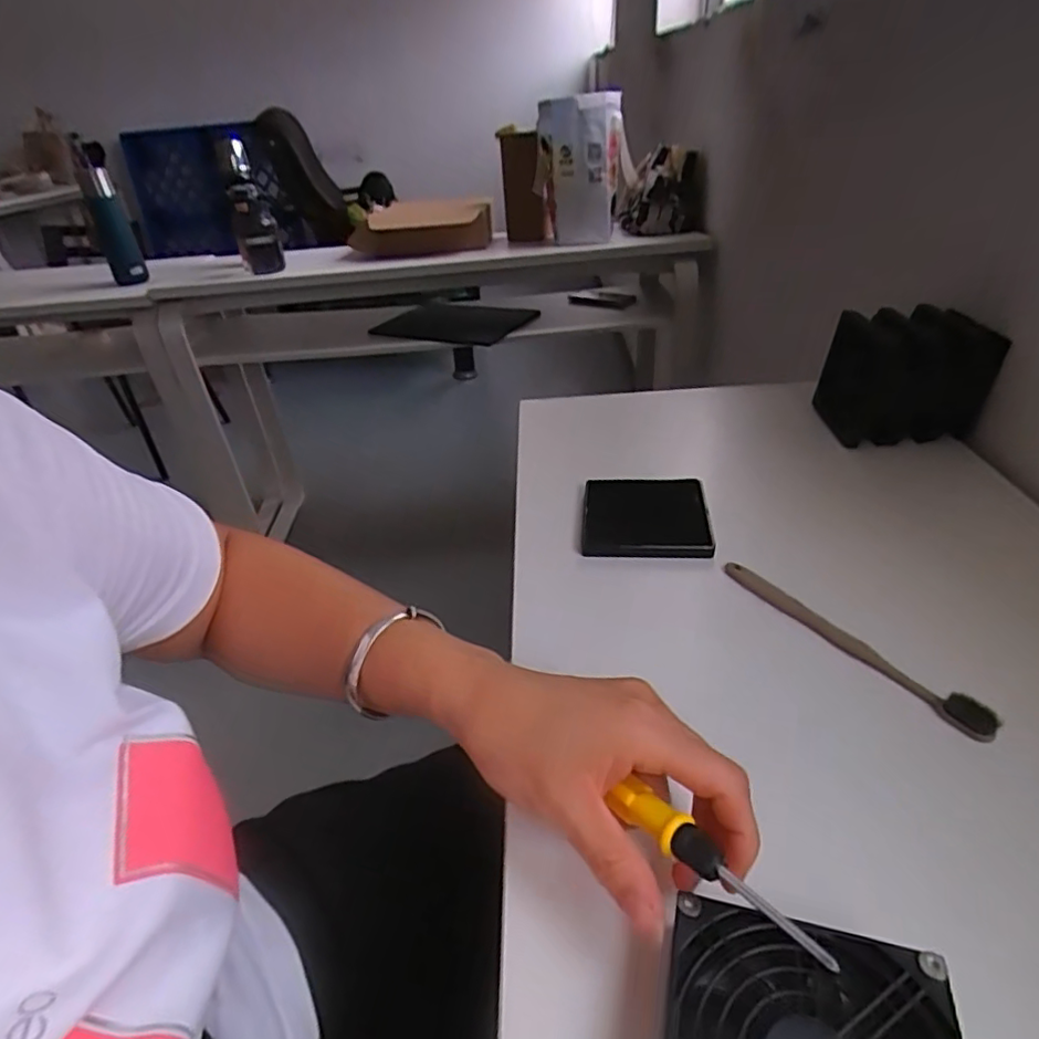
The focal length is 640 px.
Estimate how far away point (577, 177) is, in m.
1.265
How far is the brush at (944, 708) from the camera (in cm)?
38.6
